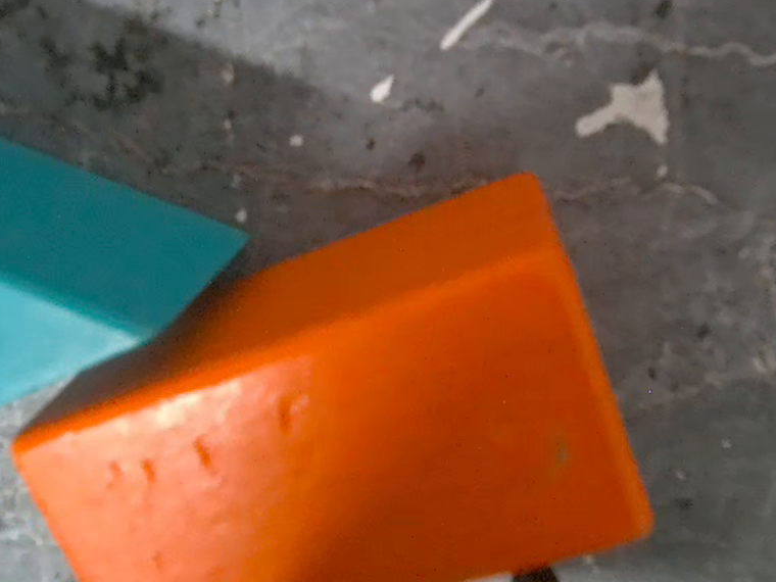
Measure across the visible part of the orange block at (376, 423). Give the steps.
Real size ≈ 5.8 cm
Edges: (53, 532), (597, 350)
Size in pixels = sqrt((597 - 53)^2 + (532 - 350)^2) = 574 px
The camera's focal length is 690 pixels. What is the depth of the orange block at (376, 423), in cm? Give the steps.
Distance from the camera = focal length * real size / size in pixels = 690 * 5.8 / 574 = 7.0 cm
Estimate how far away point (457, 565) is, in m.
0.07
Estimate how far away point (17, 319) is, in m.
0.07
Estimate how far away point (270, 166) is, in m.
0.09
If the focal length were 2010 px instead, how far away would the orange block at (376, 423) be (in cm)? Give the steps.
Distance from the camera = focal length * real size / size in pixels = 2010 * 5.8 / 574 = 20.3 cm
